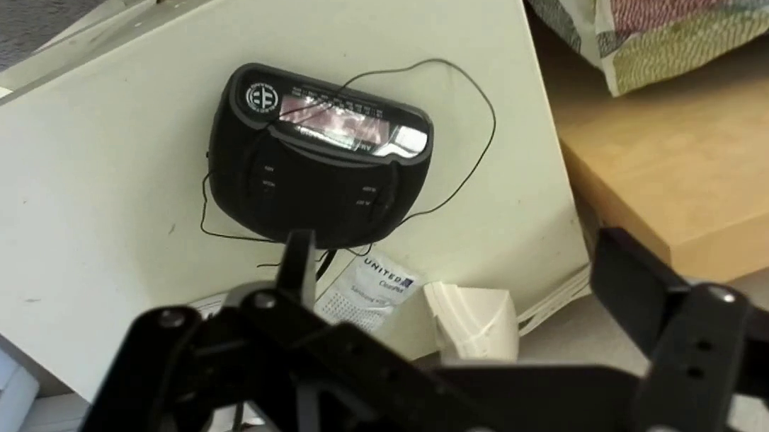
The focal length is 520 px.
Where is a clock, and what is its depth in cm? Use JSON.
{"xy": [321, 160], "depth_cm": 30.8}
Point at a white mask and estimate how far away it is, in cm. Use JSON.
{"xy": [476, 319], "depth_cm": 40.6}
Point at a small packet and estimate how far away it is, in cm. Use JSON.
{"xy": [371, 287], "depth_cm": 42.9}
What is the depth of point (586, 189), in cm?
43.9
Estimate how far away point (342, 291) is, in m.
0.429
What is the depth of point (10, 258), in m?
0.376
